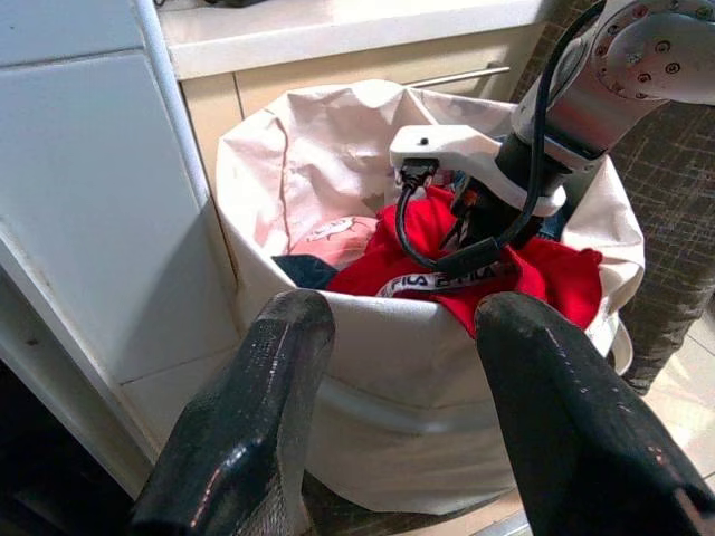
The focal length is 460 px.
Ranking the spot at (636, 111) and the spot at (688, 123) by distance from the camera, which comes out farther? -> the spot at (688, 123)
Can you tell me which is farther away, the spot at (457, 352) or the spot at (219, 20)? -> the spot at (219, 20)
depth of the spot at (22, 105)
No need to be exact. Spell it out. -> twenty-six centimetres
Measure the straight-line distance from the spot at (275, 200) to the spot at (636, 111). No need to be exact. Spell it out. -> thirty-eight centimetres
